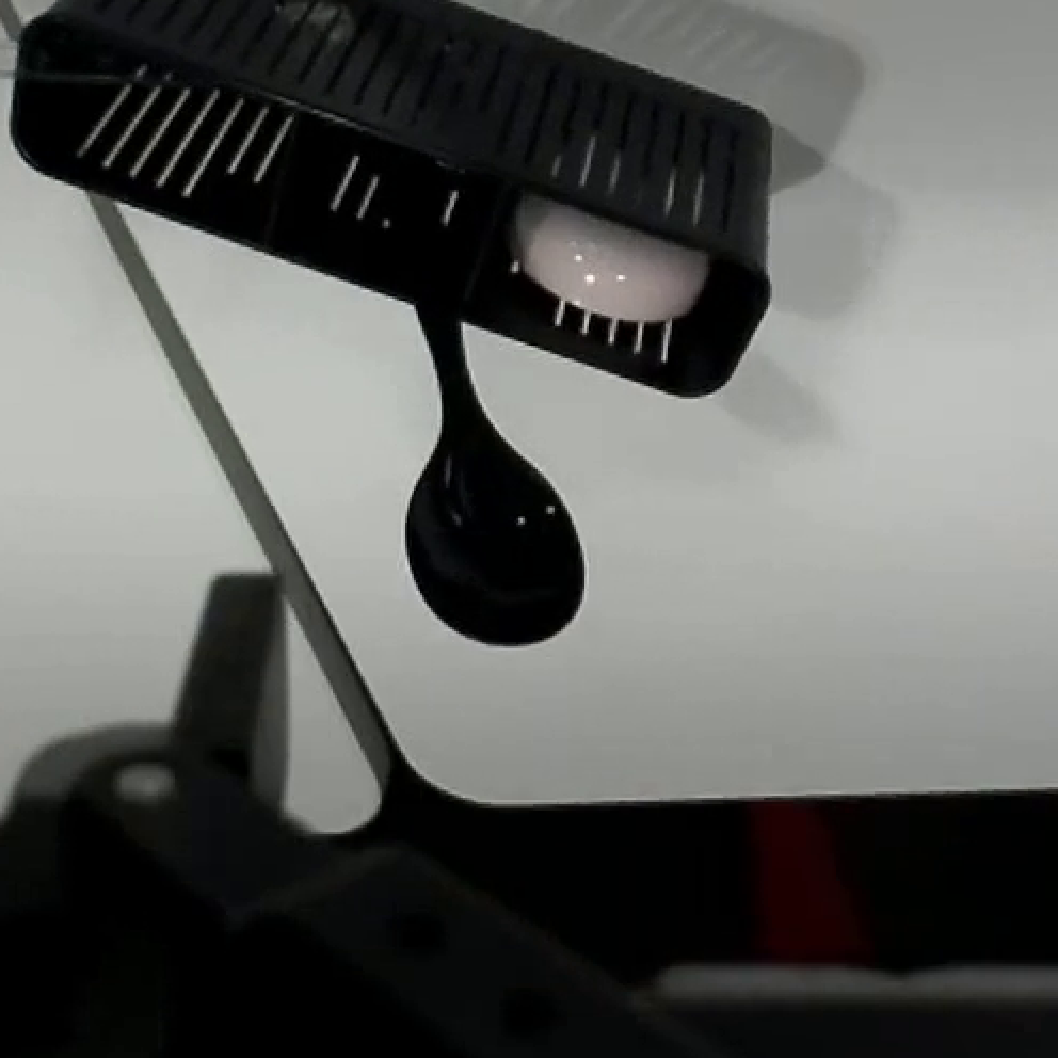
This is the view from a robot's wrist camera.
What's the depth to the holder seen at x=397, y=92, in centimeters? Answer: Around 52.5 cm.
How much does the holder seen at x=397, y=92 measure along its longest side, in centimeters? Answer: It's 24.8 cm long.
